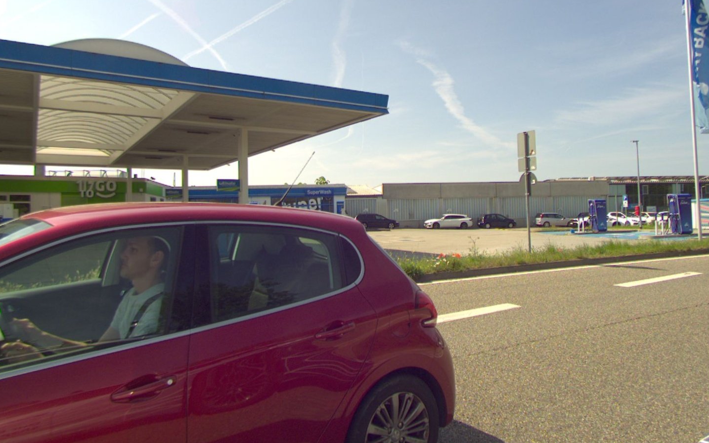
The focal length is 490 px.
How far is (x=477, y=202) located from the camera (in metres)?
52.3

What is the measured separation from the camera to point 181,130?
19796 millimetres

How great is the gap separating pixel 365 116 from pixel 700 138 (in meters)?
11.4

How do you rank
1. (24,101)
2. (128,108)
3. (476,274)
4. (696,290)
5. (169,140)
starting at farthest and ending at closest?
(169,140) > (128,108) > (24,101) > (476,274) > (696,290)

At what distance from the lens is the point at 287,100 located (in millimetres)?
15578

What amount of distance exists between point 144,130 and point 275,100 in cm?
818

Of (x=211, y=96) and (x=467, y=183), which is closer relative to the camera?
(x=211, y=96)

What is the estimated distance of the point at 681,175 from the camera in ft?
186

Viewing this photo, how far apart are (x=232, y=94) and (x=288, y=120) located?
461cm

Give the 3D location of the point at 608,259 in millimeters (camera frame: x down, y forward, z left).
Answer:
(868, 12356, -6106)

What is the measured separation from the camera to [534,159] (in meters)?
12.2

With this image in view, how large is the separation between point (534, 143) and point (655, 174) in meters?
51.7

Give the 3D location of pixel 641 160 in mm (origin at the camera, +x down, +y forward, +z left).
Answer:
(-4220, 36176, -20248)

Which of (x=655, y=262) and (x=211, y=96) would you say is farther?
(x=211, y=96)

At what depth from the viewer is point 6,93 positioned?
44.7ft

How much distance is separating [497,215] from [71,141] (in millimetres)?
38442

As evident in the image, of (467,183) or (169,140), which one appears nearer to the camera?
(169,140)

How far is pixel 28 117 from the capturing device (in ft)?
54.7

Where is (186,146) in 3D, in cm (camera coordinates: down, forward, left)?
(-369, 2435, 857)

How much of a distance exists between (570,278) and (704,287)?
2.04 m

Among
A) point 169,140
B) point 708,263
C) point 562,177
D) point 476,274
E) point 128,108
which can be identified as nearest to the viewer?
point 476,274

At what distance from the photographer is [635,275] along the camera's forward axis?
999 centimetres

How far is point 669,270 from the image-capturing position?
10.9 meters
